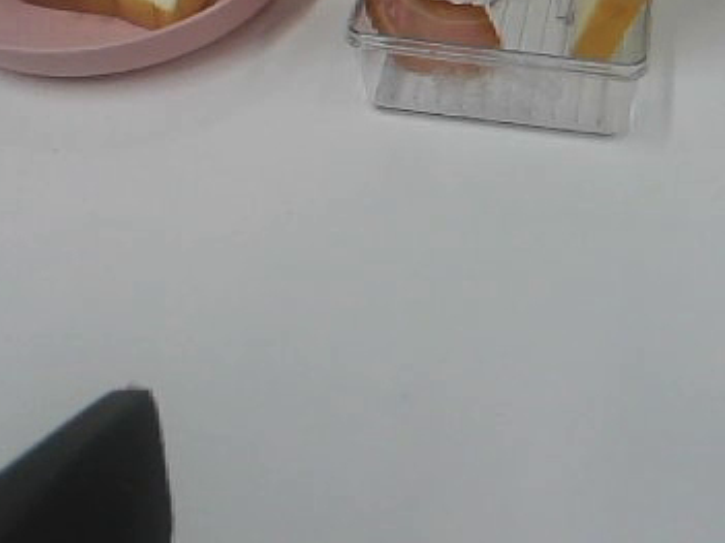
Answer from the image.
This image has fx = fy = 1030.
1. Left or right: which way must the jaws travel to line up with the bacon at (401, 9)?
left
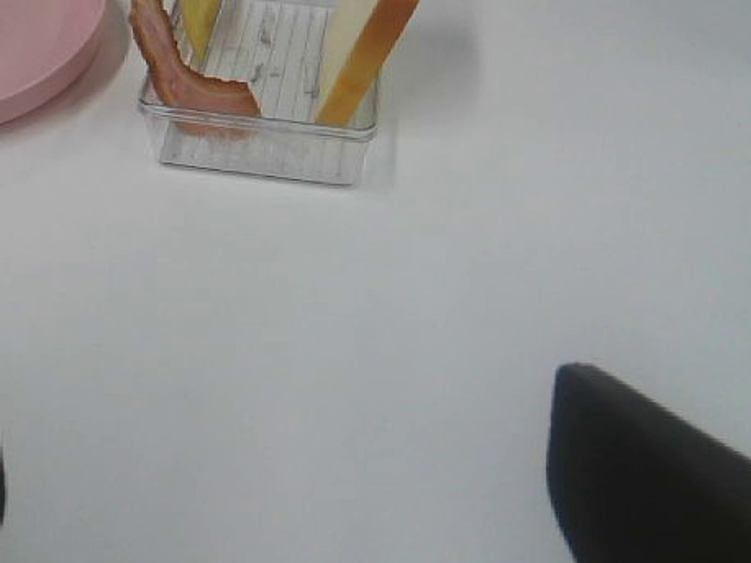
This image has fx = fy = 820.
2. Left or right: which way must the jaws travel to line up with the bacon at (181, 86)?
left
